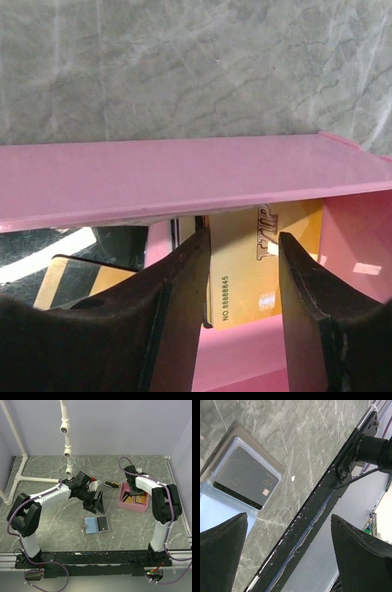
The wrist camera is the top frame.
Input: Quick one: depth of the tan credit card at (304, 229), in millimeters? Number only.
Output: 154
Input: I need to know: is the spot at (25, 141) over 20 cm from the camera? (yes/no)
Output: no
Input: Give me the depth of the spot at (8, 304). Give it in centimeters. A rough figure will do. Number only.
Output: 4
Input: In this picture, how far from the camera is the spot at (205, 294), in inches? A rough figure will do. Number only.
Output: 5
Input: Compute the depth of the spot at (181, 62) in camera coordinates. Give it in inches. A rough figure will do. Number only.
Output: 5
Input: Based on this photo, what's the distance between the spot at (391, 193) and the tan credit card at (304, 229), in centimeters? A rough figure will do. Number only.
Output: 5
